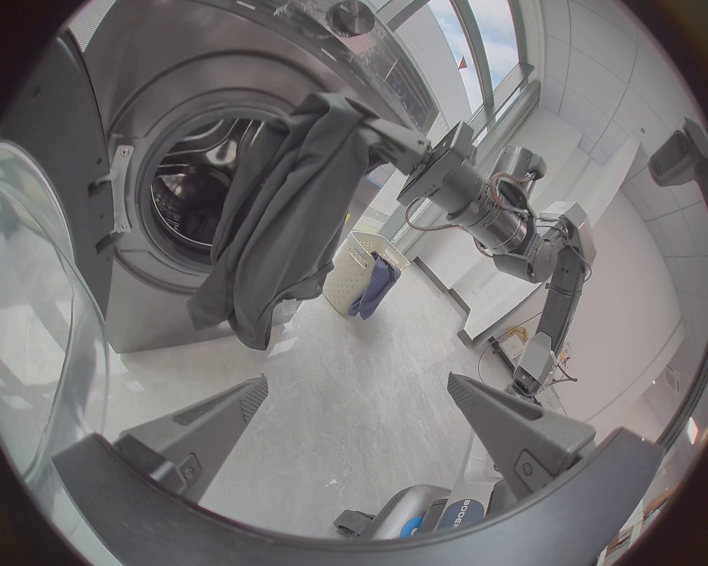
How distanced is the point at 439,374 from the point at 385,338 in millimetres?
458

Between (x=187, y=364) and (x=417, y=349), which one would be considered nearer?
(x=187, y=364)

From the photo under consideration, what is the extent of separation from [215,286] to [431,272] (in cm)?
252.5

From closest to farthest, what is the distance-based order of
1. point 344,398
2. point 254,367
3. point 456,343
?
point 254,367 → point 344,398 → point 456,343

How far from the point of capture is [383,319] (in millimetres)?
1166

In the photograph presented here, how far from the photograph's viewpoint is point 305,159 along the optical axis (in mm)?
159

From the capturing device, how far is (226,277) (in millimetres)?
216

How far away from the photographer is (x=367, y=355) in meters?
0.869

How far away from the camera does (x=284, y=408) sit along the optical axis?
1.641 feet

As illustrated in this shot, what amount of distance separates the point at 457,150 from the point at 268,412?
683mm

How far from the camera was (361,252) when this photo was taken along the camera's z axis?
80.4 centimetres

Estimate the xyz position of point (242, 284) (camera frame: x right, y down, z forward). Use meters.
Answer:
(-0.134, 0.003, 0.213)

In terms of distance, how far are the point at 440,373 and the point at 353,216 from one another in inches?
44.50

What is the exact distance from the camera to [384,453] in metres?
0.543

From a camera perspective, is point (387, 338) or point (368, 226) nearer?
point (387, 338)

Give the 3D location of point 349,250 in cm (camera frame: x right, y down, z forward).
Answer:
(-2.0, -14.0, 84.4)

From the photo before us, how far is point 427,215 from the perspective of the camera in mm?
2011

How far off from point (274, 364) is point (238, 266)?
50.0 cm

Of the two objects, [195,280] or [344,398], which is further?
[344,398]

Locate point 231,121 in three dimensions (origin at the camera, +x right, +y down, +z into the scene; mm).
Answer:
(-298, -394, 332)

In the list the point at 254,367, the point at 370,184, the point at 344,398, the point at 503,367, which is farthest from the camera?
the point at 503,367

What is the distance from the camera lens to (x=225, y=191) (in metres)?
0.468

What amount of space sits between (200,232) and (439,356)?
1.460 m
